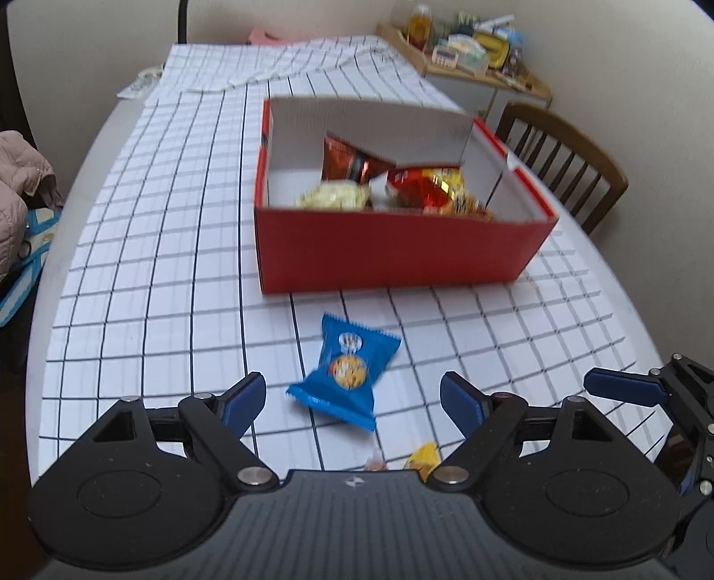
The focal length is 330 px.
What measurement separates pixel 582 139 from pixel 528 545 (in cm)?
110.7

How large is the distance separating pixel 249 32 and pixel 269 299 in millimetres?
984

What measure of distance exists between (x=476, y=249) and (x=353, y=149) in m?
0.182

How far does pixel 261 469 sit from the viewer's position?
0.202 feet

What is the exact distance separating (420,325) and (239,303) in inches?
6.74

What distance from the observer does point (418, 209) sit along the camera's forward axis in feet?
1.143

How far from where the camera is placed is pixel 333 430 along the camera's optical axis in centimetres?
24.6

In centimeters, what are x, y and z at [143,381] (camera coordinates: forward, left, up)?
(23.9, 18.0, -7.2)

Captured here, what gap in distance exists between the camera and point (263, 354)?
10.80 inches

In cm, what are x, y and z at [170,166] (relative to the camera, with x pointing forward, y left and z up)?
(40.5, 26.4, 18.9)

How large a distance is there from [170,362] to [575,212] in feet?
3.719

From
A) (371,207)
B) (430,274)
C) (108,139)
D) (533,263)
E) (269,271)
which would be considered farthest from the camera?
(108,139)

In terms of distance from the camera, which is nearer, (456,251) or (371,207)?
(456,251)

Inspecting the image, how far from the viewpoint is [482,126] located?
0.377 meters

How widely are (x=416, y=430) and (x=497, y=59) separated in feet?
4.208

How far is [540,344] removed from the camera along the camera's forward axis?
1.057 feet

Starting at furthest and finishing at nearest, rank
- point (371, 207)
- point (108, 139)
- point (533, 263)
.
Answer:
point (108, 139) → point (533, 263) → point (371, 207)

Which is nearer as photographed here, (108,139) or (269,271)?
(269,271)

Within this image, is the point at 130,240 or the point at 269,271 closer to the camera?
the point at 269,271

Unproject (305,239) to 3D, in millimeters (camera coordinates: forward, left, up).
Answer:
(250, 36, 44)

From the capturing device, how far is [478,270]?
32.6 centimetres

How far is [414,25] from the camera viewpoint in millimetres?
746

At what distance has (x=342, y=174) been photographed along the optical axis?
347mm
